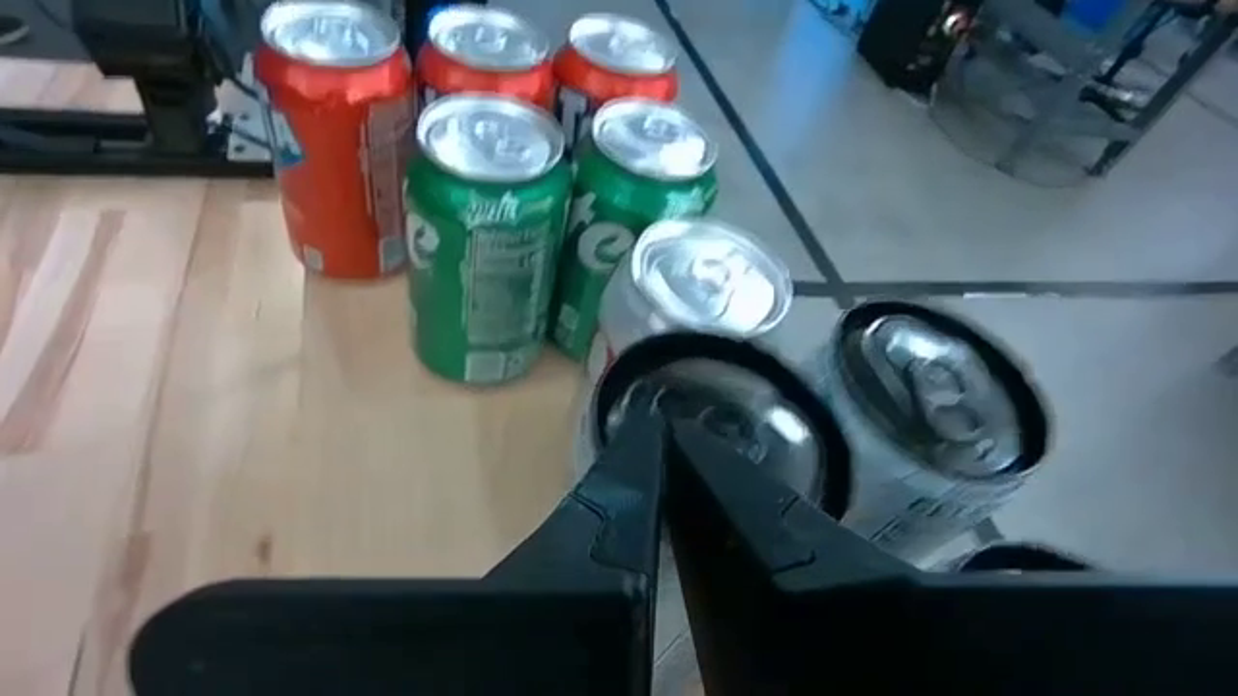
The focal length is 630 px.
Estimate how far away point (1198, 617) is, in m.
0.04
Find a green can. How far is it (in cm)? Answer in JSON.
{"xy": [488, 184], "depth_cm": 22.0}
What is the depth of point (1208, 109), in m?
3.67
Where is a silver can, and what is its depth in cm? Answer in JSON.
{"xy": [931, 397], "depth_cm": 14.2}
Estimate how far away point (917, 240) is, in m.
2.27
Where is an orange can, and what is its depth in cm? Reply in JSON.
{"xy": [484, 55], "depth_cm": 27.3}
